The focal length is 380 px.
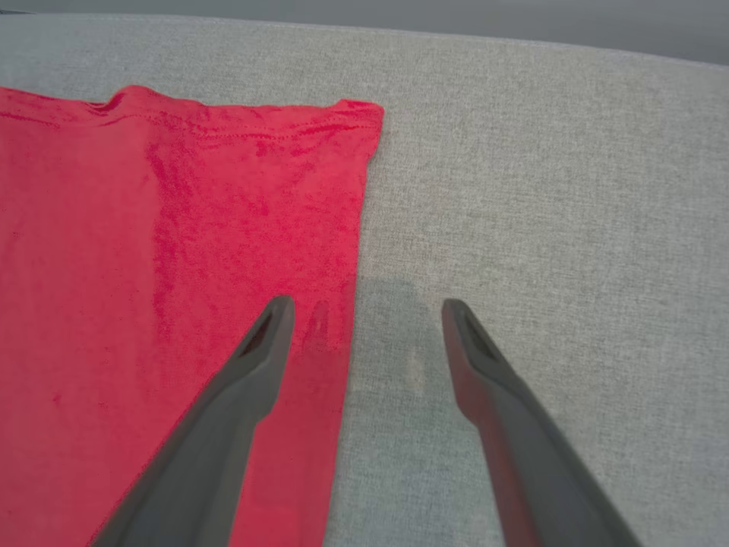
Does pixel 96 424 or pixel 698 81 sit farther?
pixel 698 81

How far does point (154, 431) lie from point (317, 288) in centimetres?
10.3

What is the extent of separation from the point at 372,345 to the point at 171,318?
9.9cm

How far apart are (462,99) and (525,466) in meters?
0.18

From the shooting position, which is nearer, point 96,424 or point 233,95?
point 96,424

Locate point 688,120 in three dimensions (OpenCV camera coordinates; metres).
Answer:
(0.169, -0.080, 0.192)

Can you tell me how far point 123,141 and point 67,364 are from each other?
118 mm

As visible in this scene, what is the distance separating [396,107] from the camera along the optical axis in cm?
19.3

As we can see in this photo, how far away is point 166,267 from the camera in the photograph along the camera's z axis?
0.18 metres

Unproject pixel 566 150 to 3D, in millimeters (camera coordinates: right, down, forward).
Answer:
(102, -62, 188)

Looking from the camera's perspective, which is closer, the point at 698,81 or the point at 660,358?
the point at 660,358

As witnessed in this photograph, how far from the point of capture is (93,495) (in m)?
0.17

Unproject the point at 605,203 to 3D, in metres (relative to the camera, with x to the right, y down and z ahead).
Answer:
(0.118, -0.034, 0.183)

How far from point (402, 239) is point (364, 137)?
0.06 meters

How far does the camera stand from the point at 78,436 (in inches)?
6.78

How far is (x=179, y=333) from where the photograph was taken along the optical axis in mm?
177

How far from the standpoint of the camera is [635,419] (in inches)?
6.69

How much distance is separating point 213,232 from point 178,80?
0.09 m

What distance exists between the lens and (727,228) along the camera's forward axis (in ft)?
0.59

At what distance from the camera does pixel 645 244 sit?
0.18m

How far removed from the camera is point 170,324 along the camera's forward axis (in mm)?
178
